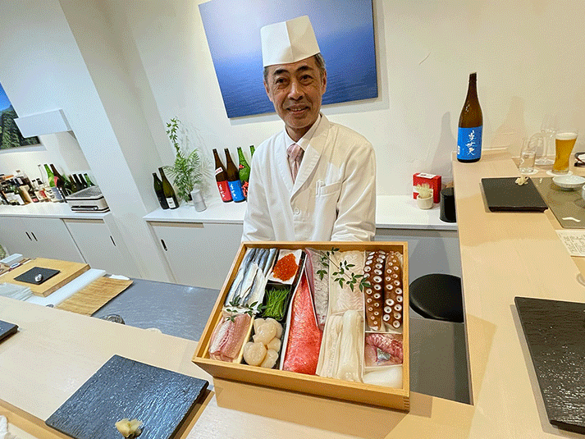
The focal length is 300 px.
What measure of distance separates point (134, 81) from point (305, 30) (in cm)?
193

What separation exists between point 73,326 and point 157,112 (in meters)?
2.06

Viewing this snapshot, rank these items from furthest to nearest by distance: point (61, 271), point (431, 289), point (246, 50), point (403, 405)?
point (246, 50), point (61, 271), point (431, 289), point (403, 405)

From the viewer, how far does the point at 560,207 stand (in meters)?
1.03

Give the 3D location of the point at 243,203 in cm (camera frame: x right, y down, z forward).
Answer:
(-41, -14, 252)

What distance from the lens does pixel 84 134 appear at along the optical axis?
2468mm

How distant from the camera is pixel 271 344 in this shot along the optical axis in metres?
0.62

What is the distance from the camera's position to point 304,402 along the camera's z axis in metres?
0.57

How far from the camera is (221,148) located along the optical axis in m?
2.50

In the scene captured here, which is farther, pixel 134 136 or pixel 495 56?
pixel 134 136

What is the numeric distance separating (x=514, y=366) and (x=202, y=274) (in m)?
2.50

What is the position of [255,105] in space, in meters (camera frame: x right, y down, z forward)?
(-0.27, -0.83, 2.19)

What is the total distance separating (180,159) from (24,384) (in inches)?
77.1

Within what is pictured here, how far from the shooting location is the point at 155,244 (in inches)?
109

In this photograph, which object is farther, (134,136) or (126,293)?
(134,136)

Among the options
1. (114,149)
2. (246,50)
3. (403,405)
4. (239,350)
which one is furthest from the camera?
(114,149)

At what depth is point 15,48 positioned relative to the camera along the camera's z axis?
2.36m

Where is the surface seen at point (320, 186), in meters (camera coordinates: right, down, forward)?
(0.13, -0.15, 1.36)

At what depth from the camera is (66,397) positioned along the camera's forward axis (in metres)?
0.73

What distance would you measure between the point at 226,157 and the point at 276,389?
6.88 ft

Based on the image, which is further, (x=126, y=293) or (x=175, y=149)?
(x=175, y=149)

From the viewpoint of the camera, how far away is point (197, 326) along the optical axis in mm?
1286

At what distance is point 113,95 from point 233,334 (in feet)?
7.97
